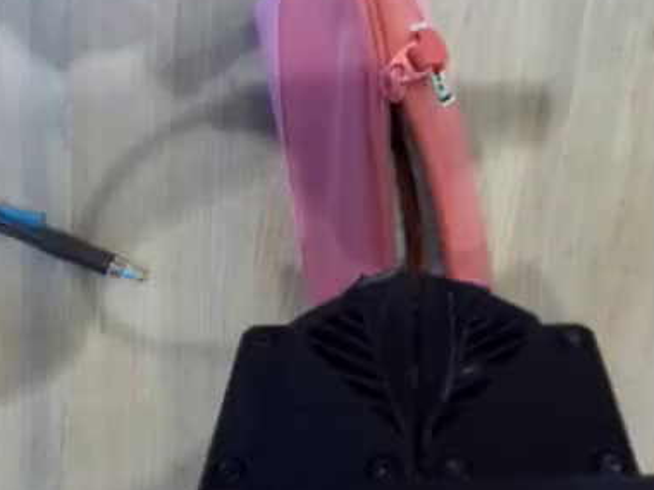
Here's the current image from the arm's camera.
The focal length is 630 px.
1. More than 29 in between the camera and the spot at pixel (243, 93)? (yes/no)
no
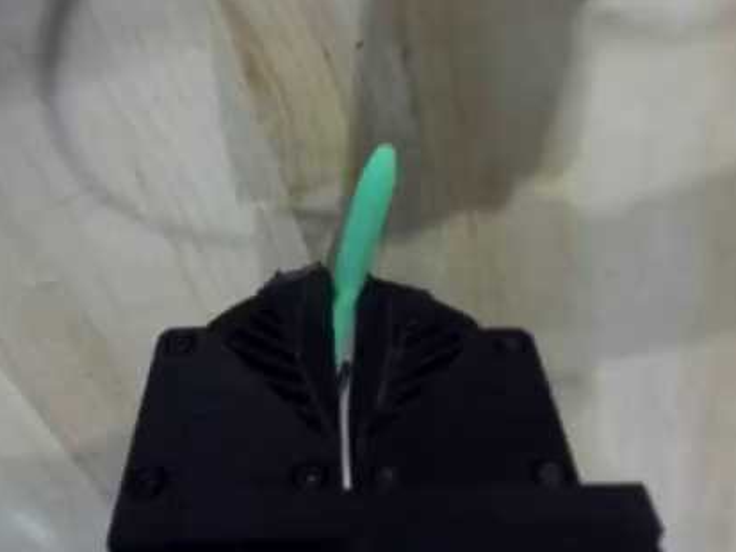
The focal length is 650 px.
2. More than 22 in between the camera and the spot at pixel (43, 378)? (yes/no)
no
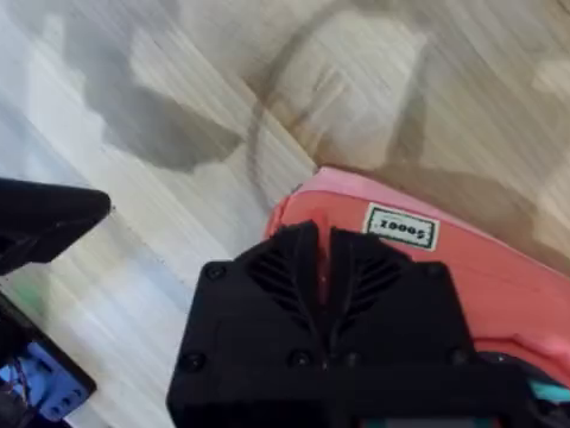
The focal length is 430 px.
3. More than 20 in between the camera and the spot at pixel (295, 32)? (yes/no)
no
